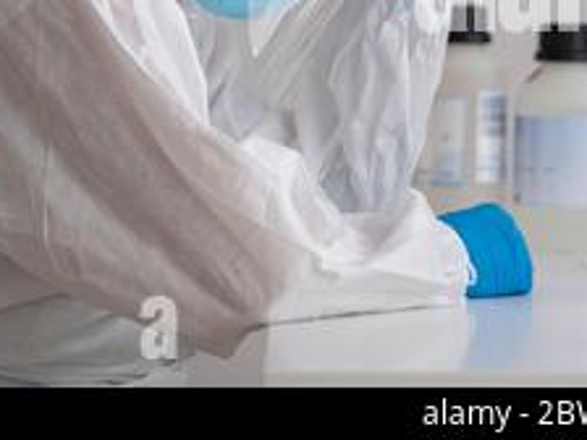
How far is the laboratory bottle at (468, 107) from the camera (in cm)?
240.4
